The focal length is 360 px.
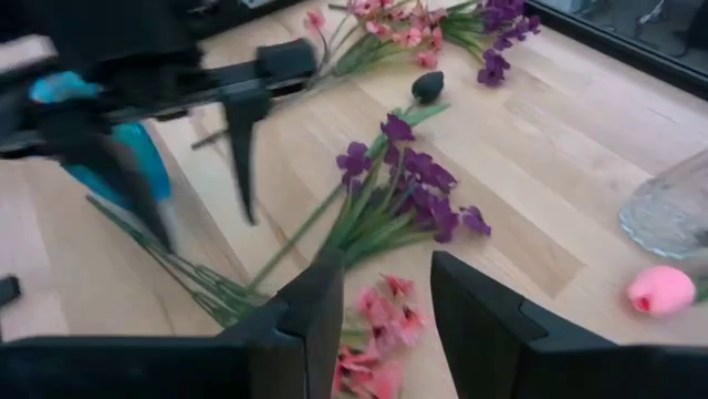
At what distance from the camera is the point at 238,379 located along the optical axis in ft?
0.115

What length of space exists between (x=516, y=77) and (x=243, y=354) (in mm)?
510

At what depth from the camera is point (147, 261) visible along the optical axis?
1.061 ft

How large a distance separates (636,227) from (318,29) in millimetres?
467

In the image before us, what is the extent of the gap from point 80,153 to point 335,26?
452 mm

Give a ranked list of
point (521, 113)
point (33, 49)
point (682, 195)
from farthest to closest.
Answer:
point (33, 49), point (521, 113), point (682, 195)

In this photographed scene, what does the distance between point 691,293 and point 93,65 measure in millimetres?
408

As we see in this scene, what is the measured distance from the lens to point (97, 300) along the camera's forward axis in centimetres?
30.3

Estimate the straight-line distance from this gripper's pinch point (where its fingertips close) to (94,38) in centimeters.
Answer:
16.0

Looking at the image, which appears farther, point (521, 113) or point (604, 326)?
point (521, 113)

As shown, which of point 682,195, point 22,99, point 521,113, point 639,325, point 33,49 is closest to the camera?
point 22,99

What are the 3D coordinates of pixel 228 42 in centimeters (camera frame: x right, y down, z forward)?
(-19.1, -23.7, 53.1)

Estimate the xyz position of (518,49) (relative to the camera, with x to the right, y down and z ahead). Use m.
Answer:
(0.227, -0.212, 0.495)

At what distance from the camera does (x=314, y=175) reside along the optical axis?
0.375 meters

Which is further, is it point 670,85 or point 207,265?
point 670,85

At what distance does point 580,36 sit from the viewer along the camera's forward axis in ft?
1.628

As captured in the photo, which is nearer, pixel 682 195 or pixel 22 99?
pixel 22 99

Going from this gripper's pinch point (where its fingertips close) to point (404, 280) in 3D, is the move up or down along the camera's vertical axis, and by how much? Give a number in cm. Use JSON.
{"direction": "down", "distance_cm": 4.9}

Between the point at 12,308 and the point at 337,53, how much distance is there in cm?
44.6

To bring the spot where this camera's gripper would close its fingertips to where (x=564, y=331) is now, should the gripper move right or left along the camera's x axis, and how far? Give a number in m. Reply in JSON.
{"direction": "right", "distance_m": 0.025}

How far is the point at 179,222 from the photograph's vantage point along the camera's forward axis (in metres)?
0.347

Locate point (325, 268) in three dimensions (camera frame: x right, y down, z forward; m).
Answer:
(-0.007, 0.017, 0.088)

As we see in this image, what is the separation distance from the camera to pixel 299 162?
387mm

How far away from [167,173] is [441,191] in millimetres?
276

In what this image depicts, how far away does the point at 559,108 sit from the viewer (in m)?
0.423

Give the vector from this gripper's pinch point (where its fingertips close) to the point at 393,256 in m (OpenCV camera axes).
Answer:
(0.023, 0.030, 0.207)

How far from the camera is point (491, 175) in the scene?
0.368 m
